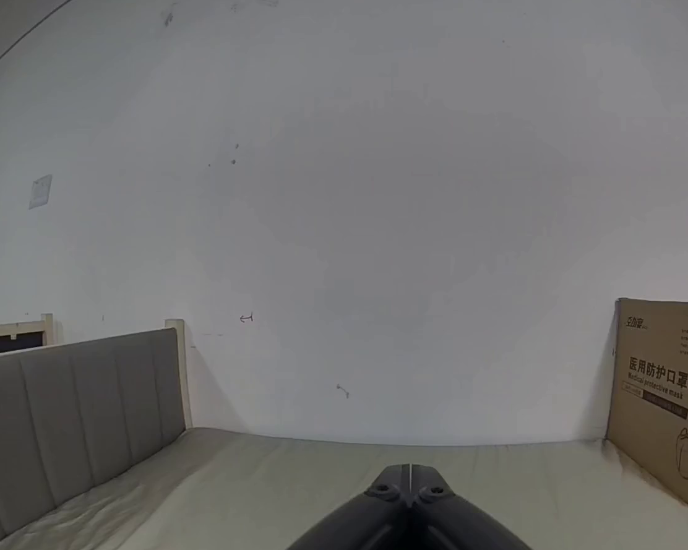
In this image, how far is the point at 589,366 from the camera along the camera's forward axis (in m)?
0.934

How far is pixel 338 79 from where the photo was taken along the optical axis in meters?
1.154

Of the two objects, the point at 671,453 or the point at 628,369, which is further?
the point at 628,369

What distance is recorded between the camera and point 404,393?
41.20 inches

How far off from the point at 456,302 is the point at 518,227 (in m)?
0.316

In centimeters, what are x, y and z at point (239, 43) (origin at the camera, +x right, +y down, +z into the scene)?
(-47.3, -95.6, 124.7)

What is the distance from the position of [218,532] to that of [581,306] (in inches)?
46.72

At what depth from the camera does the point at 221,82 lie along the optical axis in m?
1.242

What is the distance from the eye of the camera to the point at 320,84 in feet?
3.819

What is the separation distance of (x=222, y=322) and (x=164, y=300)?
268mm

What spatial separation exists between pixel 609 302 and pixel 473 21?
117.0 centimetres

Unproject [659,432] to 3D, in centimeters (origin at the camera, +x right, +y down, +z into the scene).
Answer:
(83.0, 40.8, 60.4)

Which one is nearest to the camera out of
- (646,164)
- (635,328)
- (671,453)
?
(671,453)

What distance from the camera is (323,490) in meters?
0.745

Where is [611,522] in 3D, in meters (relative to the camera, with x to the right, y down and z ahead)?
(0.537, 0.513, 0.451)

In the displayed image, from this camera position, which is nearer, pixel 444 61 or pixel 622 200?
pixel 622 200

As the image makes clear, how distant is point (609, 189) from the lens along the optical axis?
0.950m

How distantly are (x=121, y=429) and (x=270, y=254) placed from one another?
0.706 m

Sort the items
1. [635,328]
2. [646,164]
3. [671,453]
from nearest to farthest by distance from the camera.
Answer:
[671,453], [635,328], [646,164]

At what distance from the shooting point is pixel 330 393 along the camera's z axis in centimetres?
109.1

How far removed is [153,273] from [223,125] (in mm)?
598

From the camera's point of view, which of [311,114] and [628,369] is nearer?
[628,369]

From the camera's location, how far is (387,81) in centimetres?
112.2
